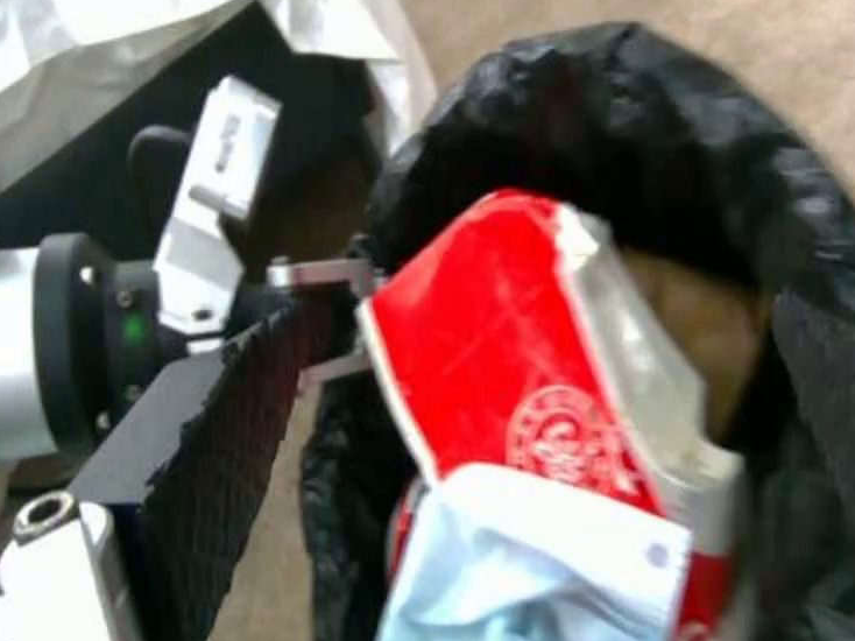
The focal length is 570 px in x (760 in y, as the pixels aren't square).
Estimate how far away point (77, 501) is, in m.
0.072
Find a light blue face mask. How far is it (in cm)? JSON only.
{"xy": [535, 583], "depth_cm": 19.4}
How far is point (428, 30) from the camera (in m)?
1.165
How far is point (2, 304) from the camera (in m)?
0.210
